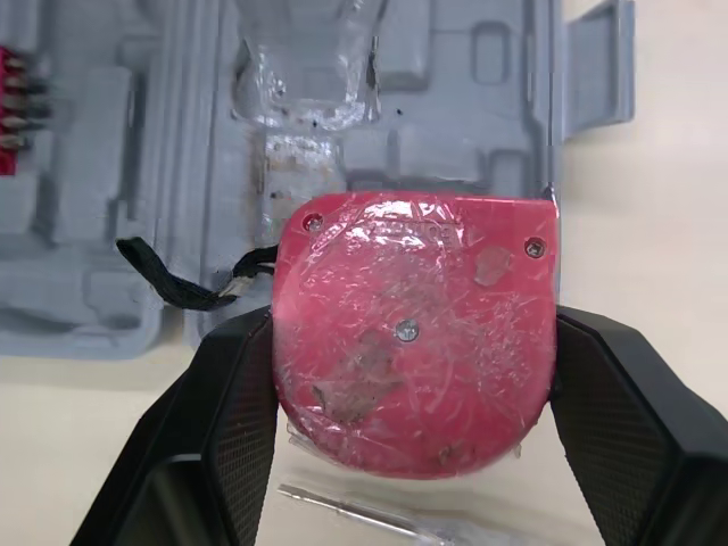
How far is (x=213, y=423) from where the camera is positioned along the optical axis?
6.2 cm

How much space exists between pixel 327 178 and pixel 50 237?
0.334ft

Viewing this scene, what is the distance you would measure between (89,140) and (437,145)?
12.5 centimetres

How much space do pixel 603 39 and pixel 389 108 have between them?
0.07 meters

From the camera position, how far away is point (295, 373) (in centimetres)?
8.8

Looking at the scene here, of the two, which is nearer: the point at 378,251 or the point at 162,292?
the point at 378,251

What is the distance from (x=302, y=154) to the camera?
161mm

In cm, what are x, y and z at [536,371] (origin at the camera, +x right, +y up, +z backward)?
(3.2, -1.9, -8.5)

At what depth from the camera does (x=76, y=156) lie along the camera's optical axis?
161mm

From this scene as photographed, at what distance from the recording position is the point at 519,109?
156mm

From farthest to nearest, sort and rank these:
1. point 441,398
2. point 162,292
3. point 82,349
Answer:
point 82,349
point 162,292
point 441,398

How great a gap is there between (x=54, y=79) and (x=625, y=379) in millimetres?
204

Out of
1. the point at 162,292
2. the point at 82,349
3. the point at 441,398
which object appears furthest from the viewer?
the point at 82,349

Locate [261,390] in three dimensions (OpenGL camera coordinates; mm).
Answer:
(-20, -22, -84)

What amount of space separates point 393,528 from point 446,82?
0.515ft

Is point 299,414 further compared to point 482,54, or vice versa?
point 482,54

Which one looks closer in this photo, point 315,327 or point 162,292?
point 315,327

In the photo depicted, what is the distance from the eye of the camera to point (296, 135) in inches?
6.35

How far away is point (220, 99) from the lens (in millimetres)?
161

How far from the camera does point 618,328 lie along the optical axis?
8.1 centimetres

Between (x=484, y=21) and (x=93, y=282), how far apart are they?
0.551ft

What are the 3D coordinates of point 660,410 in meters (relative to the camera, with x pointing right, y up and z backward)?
(0.040, -0.019, -0.061)

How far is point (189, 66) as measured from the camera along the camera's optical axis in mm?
160
